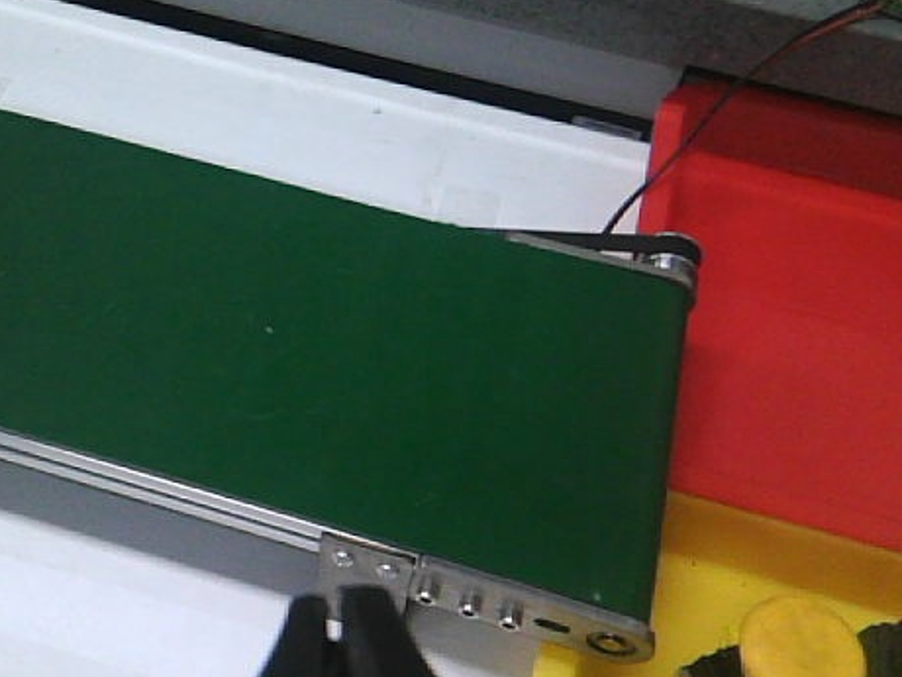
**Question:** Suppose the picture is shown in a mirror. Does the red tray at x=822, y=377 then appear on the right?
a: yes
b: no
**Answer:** b

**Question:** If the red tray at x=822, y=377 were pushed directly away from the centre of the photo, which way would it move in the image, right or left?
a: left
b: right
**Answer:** b

